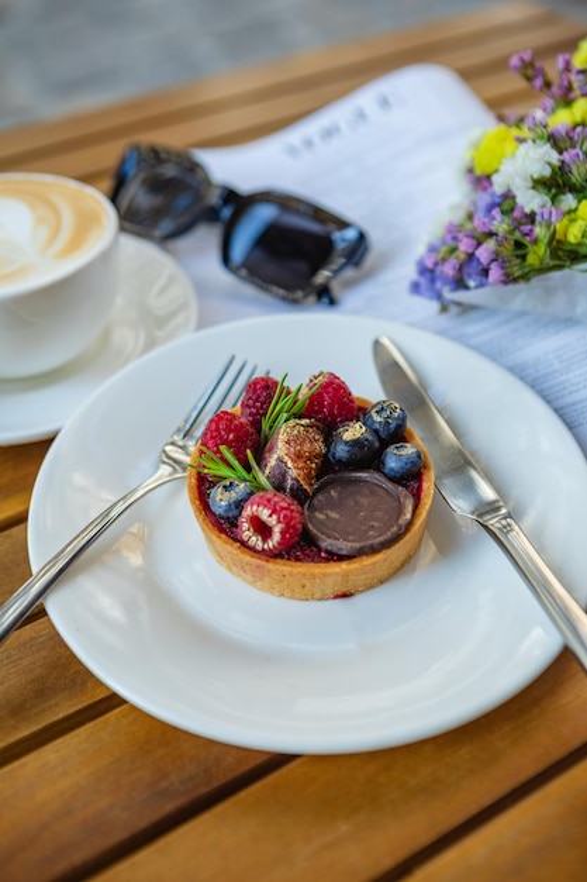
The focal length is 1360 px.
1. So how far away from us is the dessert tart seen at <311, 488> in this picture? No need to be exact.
About 526 millimeters.
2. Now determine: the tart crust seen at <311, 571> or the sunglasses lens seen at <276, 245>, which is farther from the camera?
The sunglasses lens.
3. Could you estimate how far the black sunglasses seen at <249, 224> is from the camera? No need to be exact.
About 733 millimeters.
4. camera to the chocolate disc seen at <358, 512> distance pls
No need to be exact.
About 522 millimeters.
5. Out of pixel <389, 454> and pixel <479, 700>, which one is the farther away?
Pixel <389, 454>.
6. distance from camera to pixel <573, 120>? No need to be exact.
About 609 millimeters.
